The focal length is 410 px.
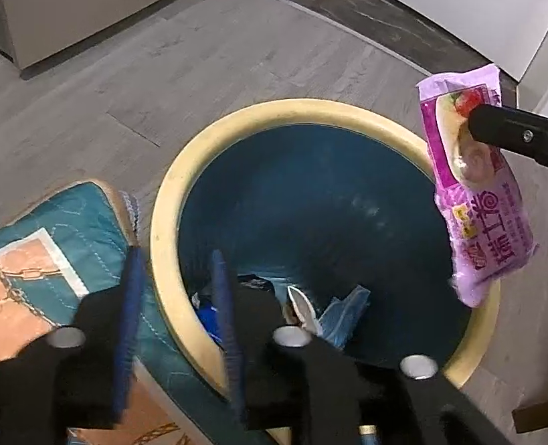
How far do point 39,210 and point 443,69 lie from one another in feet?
3.266

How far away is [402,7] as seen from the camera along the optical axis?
1.109 metres

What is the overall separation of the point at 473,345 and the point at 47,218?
31.0cm

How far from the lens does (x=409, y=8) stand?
1.111 m

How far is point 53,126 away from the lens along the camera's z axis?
0.593 metres

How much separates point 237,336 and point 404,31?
44.80 inches

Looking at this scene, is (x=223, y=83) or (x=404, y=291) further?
(x=223, y=83)

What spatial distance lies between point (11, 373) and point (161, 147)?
58.9cm

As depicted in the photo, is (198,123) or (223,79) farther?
(223,79)

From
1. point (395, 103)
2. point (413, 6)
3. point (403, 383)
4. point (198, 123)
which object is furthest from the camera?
point (413, 6)

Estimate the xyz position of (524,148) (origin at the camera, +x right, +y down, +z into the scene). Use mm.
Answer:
(118, -28, 164)

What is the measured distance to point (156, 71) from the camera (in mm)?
711

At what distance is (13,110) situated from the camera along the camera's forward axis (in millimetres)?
588

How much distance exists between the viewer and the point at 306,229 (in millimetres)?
452

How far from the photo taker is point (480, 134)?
187mm

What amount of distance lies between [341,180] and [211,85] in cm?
43.3

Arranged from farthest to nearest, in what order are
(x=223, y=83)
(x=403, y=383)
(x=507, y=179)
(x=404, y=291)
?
(x=223, y=83), (x=404, y=291), (x=507, y=179), (x=403, y=383)

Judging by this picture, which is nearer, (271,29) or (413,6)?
(271,29)

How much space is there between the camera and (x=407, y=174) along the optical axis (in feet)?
1.166

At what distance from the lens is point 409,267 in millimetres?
385

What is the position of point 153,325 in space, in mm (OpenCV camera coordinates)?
(-71, 65, 241)

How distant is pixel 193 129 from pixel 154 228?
441 millimetres

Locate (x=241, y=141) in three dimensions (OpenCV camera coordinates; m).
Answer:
(-0.025, -0.063, 0.318)
